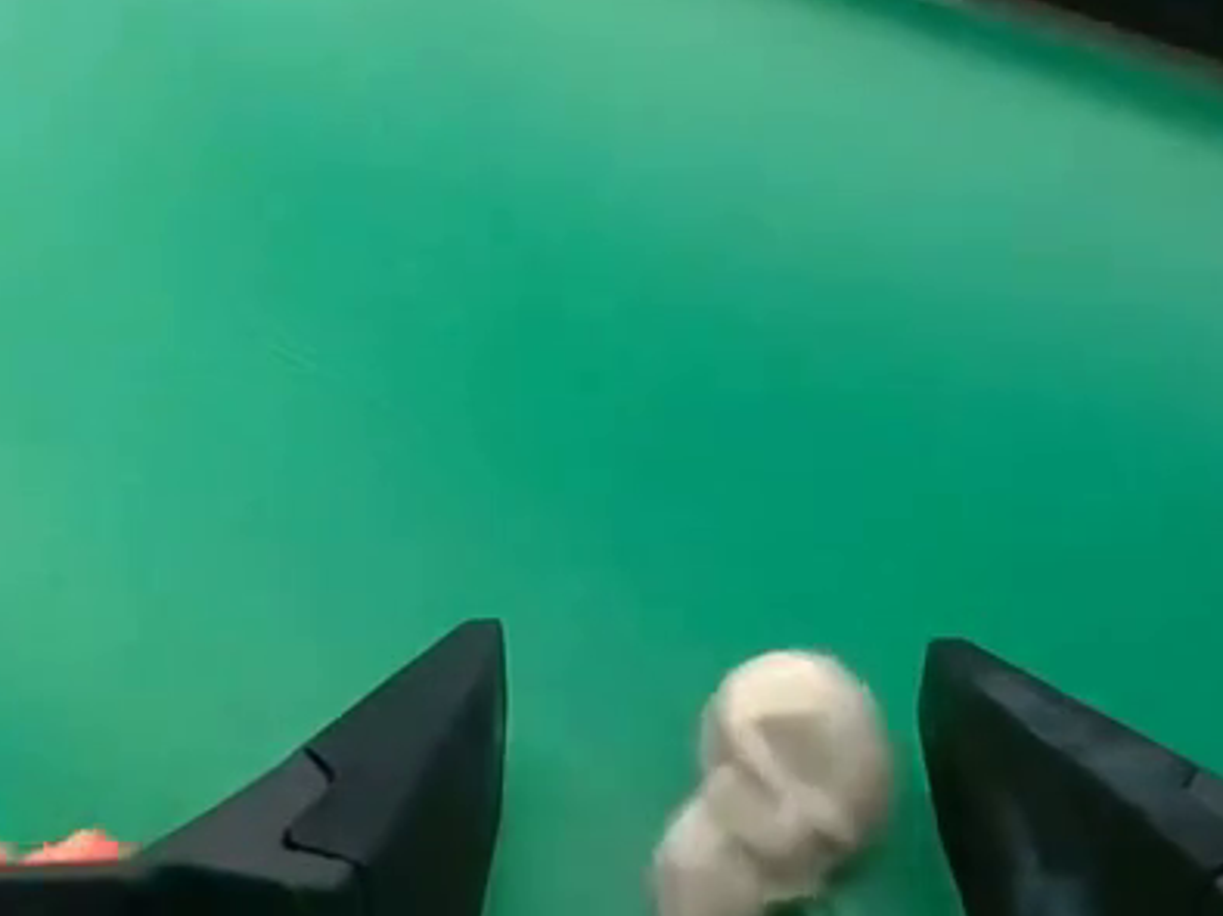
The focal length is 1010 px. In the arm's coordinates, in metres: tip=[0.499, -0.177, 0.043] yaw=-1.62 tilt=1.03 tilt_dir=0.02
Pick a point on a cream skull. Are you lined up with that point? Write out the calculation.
Cream skull: pixel (777, 802)
Spot straight below the gripper: (720, 726)
Gap right in the image ≈ 0.006 m
Gap up in the image ≈ -0.012 m
Image right, in the arm's axes = (cos(yaw), sin(yaw)) = (cos(-1.62), sin(-1.62)) = (-0.049, -0.999)
Image up, in the arm's axes = (-sin(yaw), cos(yaw)) = (0.999, -0.049)
Move = gap right · image right + gap up · image up = 0.006 · (-0.049, -0.999) + (-0.012) · (0.999, -0.049) = (-0.012, -0.005) m
New position = tip + move = (0.499, -0.177) + (-0.012, -0.005) = (0.487, -0.182) m
Distance to move = √((-0.012)² + (-0.005)²) = 0.013 m
Lined up (within 0.02 m)? 0.013 < 0.02, so yes
